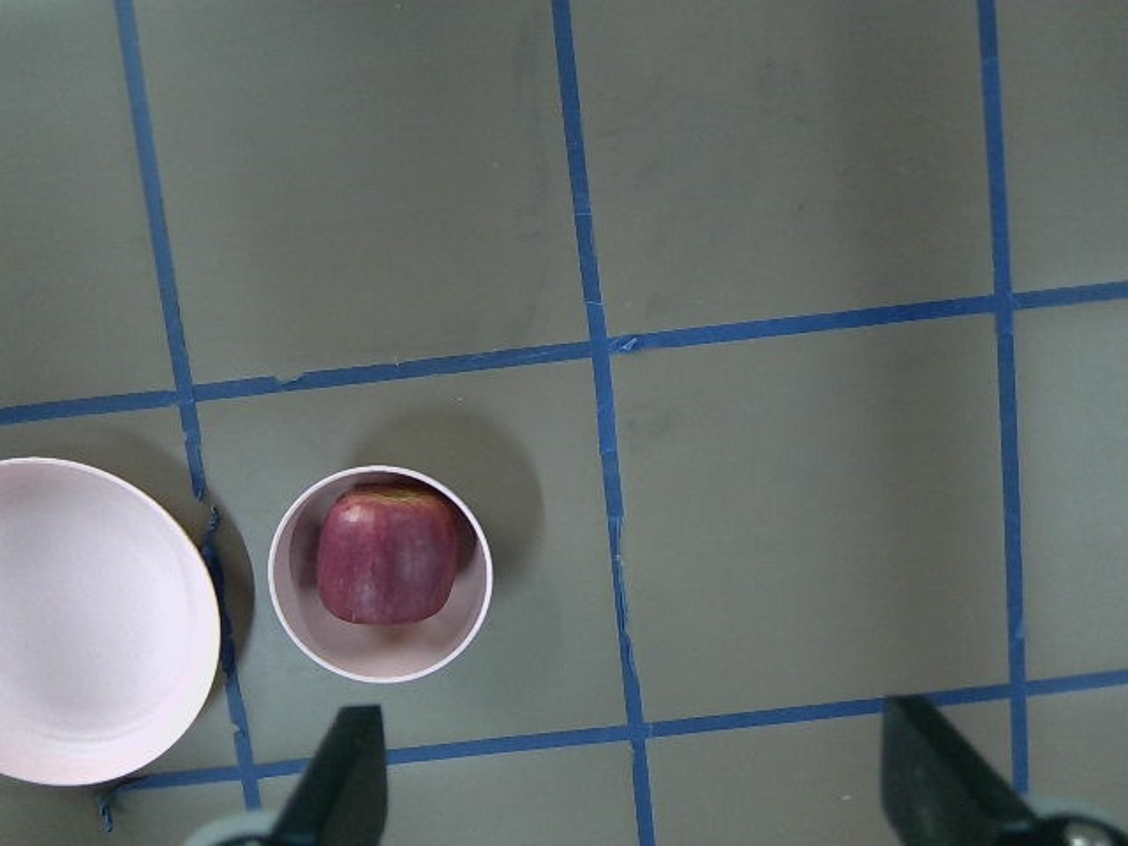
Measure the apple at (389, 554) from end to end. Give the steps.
Physical size ≈ 7.4 cm
Edges: (318, 554), (457, 554)
Size in pixels = 457 - 318 = 139 px
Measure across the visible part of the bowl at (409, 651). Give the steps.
Physical size ≈ 12.0 cm
Edges: (380, 466), (380, 682)
Size in pixels = 682 - 466 = 216 px
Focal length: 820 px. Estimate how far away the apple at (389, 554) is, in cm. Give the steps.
Depth = focal length * physical size / size in pixels = 820 * 7.4 / 139 = 43.7 cm
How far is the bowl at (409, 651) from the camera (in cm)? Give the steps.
Depth = focal length * physical size / size in pixels = 820 * 12.0 / 216 = 45.6 cm
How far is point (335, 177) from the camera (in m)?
0.468
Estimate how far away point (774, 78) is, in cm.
46.3
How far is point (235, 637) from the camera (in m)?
0.504
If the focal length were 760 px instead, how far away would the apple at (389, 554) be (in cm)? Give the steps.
Depth = focal length * physical size / size in pixels = 760 * 7.4 / 139 = 40.5 cm
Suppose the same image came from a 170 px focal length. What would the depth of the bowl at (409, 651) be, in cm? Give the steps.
Depth = focal length * physical size / size in pixels = 170 * 12.0 / 216 = 9.4 cm
